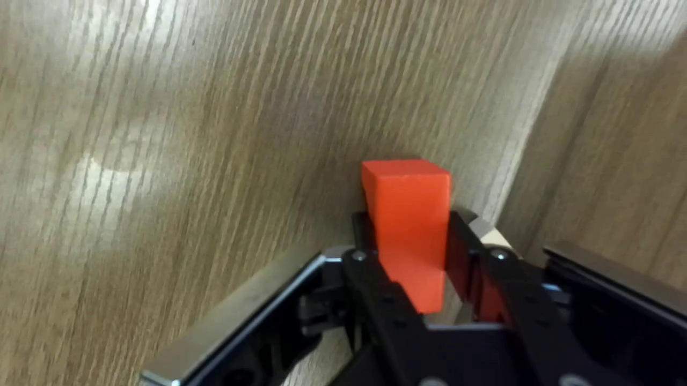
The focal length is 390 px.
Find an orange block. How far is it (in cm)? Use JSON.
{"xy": [406, 184], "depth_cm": 15.2}
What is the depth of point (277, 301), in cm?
10.5
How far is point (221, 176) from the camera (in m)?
0.168
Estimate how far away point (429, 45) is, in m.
0.168
